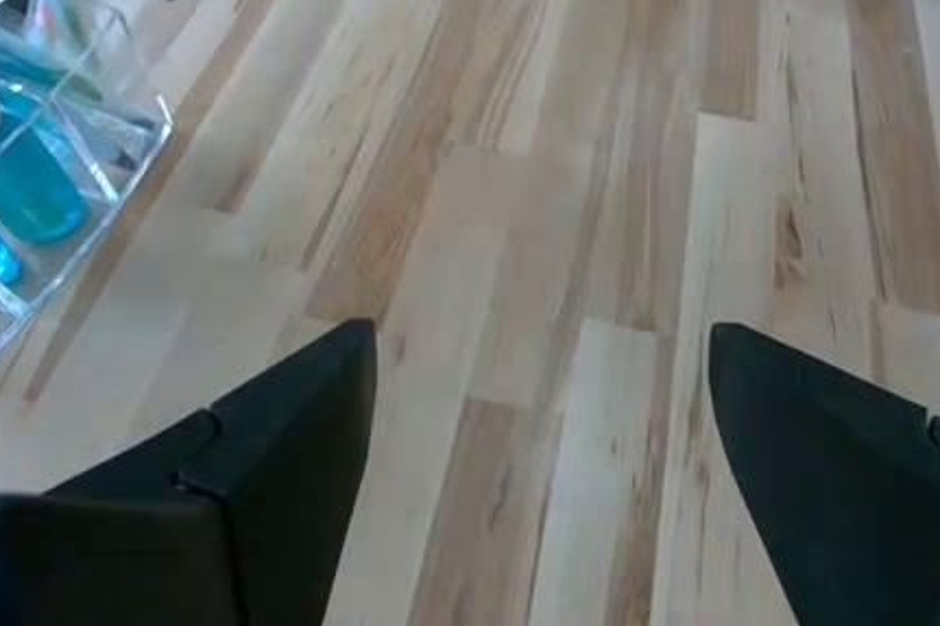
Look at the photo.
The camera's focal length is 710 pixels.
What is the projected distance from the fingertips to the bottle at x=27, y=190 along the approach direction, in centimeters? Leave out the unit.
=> 18.8
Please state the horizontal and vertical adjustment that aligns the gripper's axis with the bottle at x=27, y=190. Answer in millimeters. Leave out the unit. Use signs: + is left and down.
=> (202, 25)
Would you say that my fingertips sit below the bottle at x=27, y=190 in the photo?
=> yes
